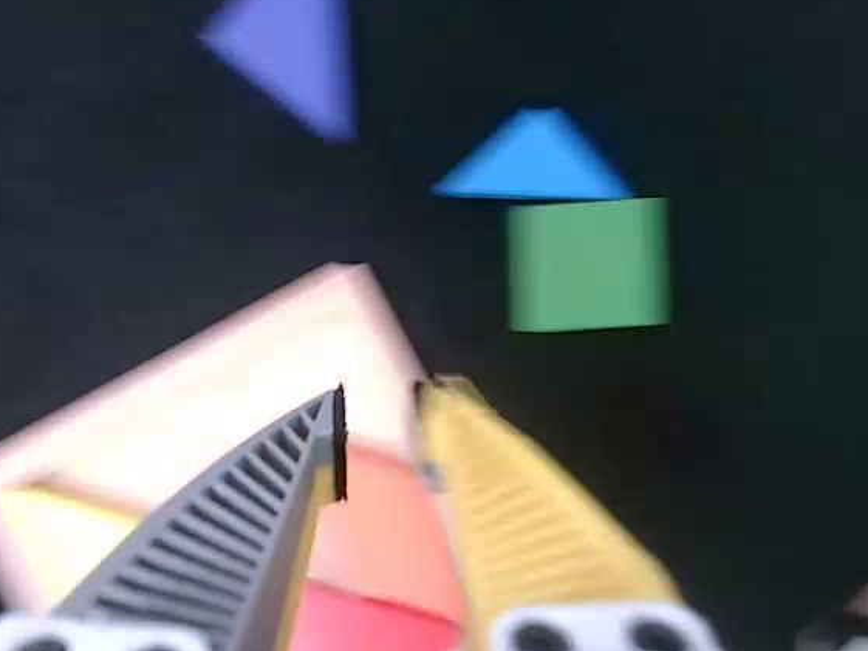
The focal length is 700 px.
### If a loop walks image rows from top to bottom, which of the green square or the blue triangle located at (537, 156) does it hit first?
the blue triangle

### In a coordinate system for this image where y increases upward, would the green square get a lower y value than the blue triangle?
yes

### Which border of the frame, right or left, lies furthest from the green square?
left

